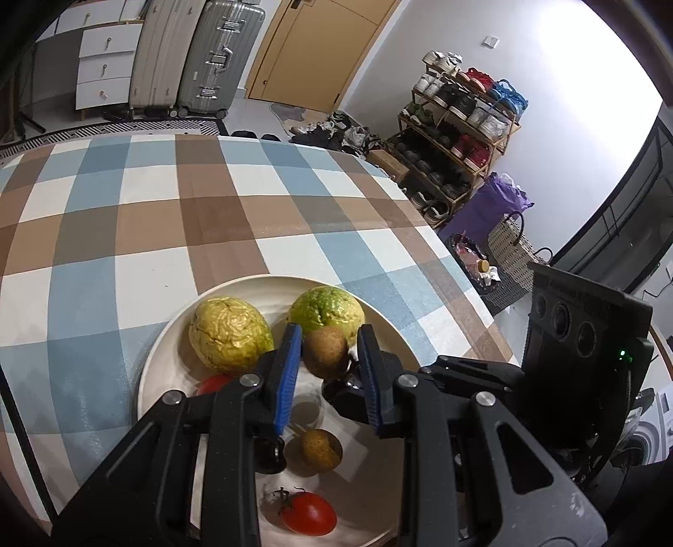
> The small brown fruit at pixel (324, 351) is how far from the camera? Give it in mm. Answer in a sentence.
The depth of the small brown fruit at pixel (324, 351) is 116 millimetres.
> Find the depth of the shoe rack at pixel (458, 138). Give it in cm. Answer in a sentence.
Along the camera's viewing axis, the shoe rack at pixel (458, 138) is 128.7 centimetres out.
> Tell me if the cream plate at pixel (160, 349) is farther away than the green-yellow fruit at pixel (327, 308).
no
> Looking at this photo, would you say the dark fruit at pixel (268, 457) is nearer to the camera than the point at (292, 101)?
yes
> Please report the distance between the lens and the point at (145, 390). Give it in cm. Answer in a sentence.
The point at (145, 390) is at a depth of 9.7 centimetres.
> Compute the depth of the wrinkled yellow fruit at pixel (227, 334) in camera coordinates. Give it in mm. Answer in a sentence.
The camera sees the wrinkled yellow fruit at pixel (227, 334) at a depth of 121 millimetres.
